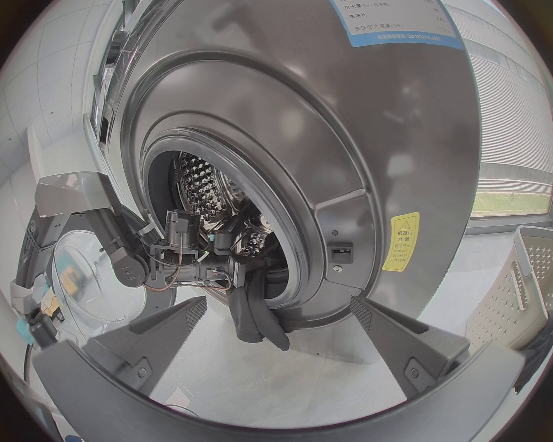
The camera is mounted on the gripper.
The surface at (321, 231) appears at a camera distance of 13 cm.
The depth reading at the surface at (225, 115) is 10 cm.
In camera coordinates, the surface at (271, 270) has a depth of 31 cm.
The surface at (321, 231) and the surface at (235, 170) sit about 9 cm from each other.
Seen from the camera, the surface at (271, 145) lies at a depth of 10 cm.
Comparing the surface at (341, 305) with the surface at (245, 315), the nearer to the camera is the surface at (341, 305).
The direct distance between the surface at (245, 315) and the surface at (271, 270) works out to 10 cm.
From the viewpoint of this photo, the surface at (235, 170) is 12 cm away.
